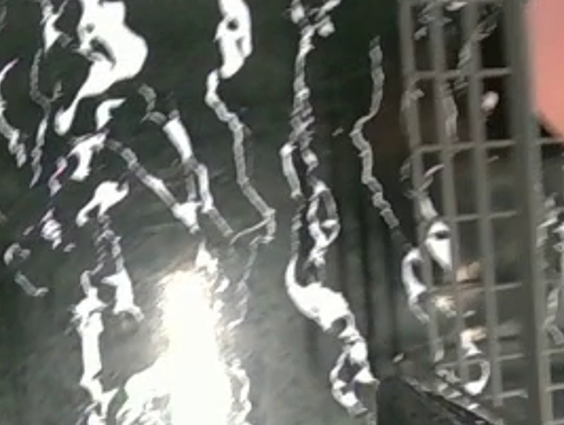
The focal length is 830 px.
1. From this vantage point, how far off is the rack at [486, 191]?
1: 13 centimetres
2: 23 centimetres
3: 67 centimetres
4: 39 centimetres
4
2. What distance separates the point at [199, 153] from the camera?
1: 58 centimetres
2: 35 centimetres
2
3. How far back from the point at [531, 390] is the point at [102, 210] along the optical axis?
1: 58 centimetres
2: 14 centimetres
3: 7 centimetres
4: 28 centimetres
3
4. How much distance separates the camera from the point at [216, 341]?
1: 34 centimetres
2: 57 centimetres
1
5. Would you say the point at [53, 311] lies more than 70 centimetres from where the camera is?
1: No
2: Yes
1
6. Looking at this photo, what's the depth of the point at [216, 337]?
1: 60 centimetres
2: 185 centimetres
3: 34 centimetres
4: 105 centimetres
3
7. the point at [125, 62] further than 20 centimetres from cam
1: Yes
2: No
1
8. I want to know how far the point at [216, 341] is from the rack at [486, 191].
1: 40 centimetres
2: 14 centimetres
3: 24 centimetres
2
